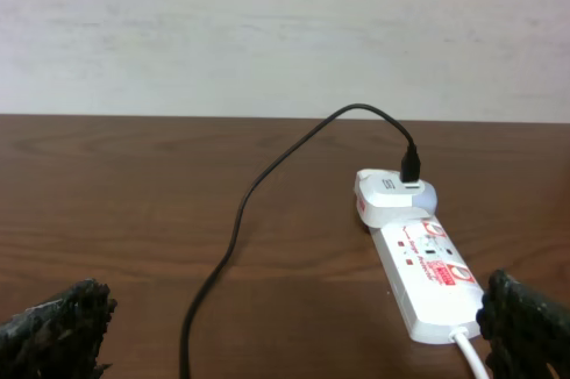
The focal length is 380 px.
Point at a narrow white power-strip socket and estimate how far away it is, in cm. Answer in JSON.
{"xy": [435, 287], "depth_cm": 28.3}
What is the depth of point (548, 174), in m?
0.468
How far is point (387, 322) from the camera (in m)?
0.282
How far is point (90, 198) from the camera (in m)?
0.408
